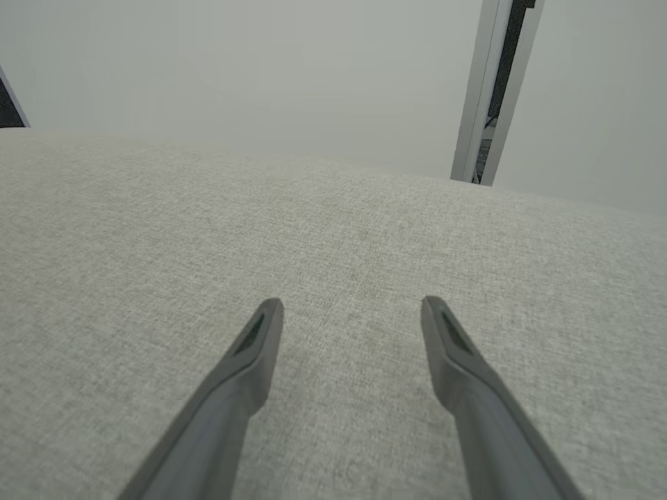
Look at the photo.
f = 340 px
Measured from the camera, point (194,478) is 53 mm away.
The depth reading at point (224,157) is 289 mm.
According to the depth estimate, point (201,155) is 292 mm from the camera.
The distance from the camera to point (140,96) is 677 mm.
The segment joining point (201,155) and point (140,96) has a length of 509 mm.
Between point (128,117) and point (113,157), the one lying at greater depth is point (128,117).
